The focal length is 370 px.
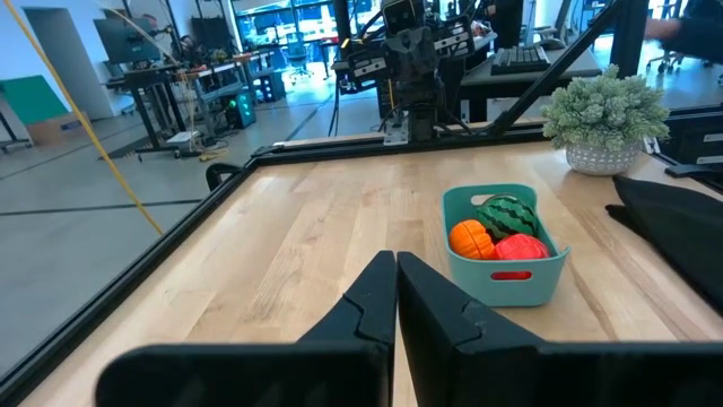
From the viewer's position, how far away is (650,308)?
0.31 meters

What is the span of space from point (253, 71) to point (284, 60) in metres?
0.44

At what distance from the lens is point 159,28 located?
4.13 meters

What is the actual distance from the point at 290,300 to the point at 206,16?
5.06 m

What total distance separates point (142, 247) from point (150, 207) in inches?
27.24

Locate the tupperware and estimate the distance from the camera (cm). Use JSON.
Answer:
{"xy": [504, 277], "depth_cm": 31.9}

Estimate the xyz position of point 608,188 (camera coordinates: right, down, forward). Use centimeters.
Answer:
(33.9, -2.6, 50.3)

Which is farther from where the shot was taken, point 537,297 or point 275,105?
point 275,105

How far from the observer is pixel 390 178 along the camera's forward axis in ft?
2.12

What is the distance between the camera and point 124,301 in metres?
0.41

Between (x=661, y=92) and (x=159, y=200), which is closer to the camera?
(x=661, y=92)

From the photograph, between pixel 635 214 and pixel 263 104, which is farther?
pixel 263 104

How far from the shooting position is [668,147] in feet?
2.29

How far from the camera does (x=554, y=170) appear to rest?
22.88 inches

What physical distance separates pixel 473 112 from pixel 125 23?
12.746ft

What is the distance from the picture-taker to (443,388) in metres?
0.07

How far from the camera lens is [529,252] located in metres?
0.32

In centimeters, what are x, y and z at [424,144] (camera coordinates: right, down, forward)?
(12.1, -12.7, 73.8)
